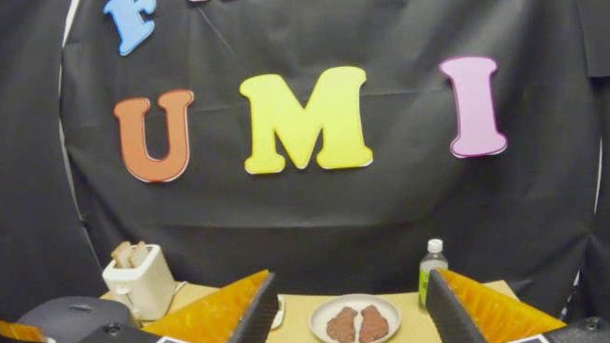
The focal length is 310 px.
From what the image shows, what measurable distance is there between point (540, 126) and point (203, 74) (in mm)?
1016

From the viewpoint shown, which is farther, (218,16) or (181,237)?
(181,237)

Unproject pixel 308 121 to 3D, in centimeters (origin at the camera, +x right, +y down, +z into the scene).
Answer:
(0.9, -15.4, 81.3)

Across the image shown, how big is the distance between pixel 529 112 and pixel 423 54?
0.37 metres

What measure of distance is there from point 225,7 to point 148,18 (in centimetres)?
29.5

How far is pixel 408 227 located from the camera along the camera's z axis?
788 mm

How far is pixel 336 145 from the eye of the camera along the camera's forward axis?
2.642 ft

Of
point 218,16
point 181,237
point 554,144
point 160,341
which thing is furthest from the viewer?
point 181,237

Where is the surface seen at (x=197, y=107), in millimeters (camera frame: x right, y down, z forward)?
(-323, -209, 839)

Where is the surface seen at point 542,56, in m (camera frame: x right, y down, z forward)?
(0.703, -0.389, 0.629)

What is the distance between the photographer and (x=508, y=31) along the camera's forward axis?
639mm

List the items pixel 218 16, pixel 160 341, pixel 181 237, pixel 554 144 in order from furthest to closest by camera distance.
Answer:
pixel 181 237 > pixel 218 16 > pixel 554 144 > pixel 160 341

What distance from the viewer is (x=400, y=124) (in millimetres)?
762

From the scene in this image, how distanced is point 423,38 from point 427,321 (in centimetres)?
83.0

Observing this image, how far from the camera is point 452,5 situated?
26.63 inches

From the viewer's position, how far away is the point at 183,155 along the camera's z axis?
86.3 centimetres

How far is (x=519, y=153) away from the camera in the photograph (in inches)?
27.29

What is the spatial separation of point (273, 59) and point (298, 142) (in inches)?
11.05

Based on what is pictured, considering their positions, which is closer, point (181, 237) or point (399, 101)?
point (399, 101)

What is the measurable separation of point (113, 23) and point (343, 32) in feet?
2.66

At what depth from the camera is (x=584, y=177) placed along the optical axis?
0.64m

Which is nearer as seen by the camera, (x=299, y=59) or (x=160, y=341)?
(x=160, y=341)

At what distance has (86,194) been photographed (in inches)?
34.49
